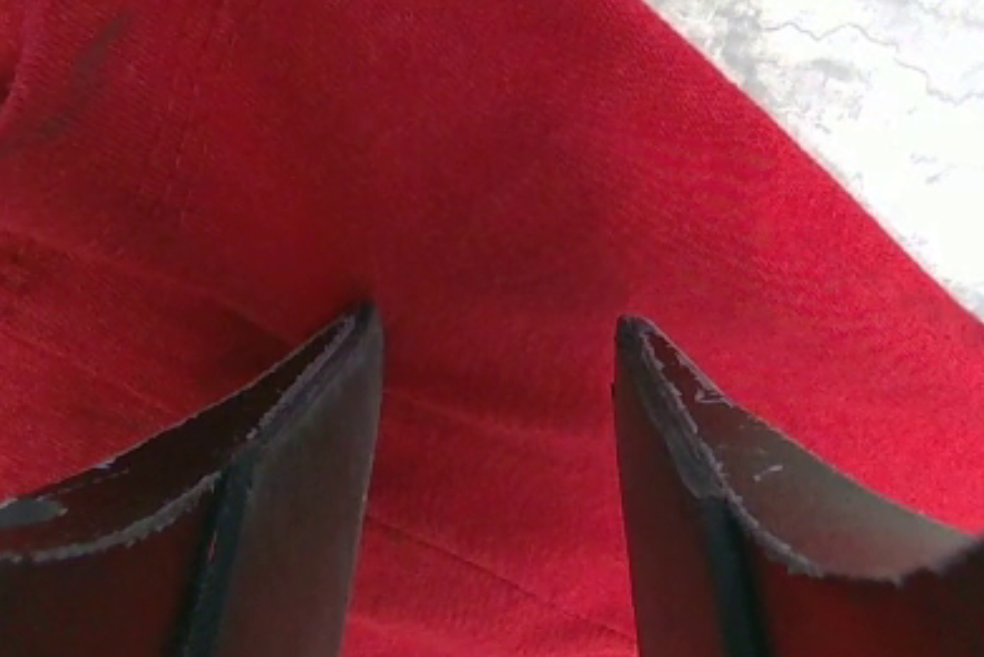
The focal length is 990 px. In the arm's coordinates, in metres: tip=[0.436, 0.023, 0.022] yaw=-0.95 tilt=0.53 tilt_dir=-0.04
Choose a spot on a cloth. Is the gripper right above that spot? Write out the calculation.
Cloth: at (174, 54)
Going straight down, the gripper lands at: (474, 301)
Error right in the image: about -0.039 m
Error up in the image: about 0.045 m
Image right, in the arm's axes = (cos(yaw), sin(yaw)) = (cos(-0.95), sin(-0.95)) = (0.582, -0.813)
Image up, in the arm's axes = (-sin(yaw), cos(yaw)) = (0.813, 0.582)
Move = error right * image right + error up * image up = -0.039 * (0.582, -0.813) + 0.045 * (0.813, 0.582) = (0.014, 0.058) m
Target = tip + move = (0.436, 0.023) + (0.014, 0.058) = (0.450, 0.081) m
Distance to move = sqrt(0.014^2 + 0.058^2) = 0.060 m
Lined up (within 0.02 m)? 0.060 >= 0.02, so no
